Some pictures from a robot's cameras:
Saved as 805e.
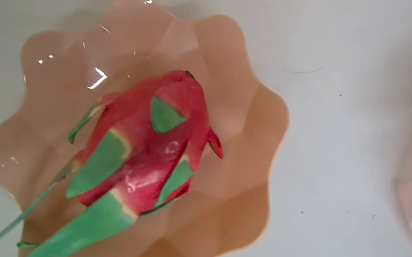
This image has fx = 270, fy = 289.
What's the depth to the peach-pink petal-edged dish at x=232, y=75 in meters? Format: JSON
{"value_m": 0.268}

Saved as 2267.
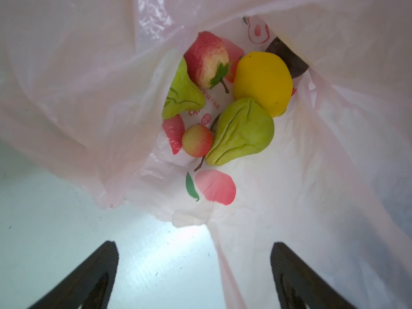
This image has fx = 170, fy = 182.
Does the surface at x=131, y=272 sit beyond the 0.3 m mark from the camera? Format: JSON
{"value": false}

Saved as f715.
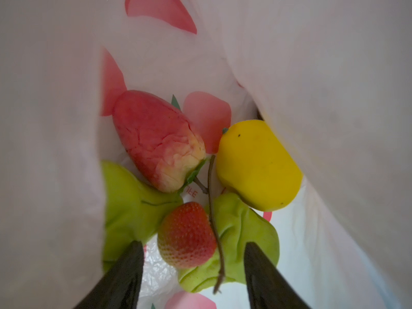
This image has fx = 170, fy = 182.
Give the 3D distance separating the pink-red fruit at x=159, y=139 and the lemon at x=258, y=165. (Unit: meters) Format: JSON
{"value_m": 0.080}

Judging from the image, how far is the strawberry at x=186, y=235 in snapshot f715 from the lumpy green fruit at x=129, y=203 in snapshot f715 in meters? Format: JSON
{"value_m": 0.040}

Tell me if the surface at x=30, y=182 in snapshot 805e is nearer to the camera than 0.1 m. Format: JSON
{"value": false}

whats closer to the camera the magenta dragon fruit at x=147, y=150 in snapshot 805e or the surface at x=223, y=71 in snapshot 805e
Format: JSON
{"value": "magenta dragon fruit at x=147, y=150 in snapshot 805e"}

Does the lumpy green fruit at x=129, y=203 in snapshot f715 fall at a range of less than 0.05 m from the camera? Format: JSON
{"value": false}

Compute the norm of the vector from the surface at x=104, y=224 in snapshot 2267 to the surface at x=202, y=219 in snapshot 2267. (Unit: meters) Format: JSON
{"value_m": 0.120}

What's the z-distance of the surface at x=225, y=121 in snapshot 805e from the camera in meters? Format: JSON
{"value_m": 0.282}

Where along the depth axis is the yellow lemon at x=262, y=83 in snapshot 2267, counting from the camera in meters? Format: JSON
{"value_m": 0.217}

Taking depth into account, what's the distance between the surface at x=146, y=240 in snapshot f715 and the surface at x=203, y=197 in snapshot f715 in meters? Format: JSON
{"value_m": 0.069}

